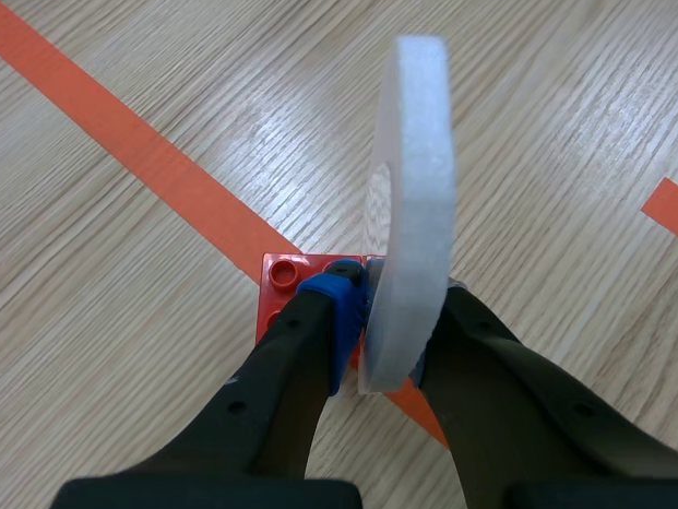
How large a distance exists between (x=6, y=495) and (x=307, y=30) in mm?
215

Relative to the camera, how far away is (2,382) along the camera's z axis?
0.157 m

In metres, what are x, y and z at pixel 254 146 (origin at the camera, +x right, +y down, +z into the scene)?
(-0.035, -0.045, 0.179)

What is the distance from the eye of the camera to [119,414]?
0.495 feet

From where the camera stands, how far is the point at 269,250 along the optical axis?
16.6 cm

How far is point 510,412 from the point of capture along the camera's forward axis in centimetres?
9.2

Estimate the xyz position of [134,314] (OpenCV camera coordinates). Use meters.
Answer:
(-0.077, 0.023, 0.161)

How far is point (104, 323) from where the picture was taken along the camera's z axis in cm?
16.1

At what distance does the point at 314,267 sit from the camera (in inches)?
6.82

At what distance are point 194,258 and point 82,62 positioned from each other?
113 millimetres

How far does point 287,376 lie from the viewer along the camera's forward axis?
0.093 meters

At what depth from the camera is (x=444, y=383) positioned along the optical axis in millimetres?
124

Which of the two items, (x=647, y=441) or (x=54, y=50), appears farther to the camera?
(x=54, y=50)

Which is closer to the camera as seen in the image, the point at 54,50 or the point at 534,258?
the point at 534,258

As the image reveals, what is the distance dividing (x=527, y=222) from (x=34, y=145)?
0.684ft

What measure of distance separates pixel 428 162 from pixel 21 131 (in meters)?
0.193

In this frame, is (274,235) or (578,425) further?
(274,235)

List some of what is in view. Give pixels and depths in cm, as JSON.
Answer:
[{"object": "white fern card", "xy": [415, 187], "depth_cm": 8.0}]
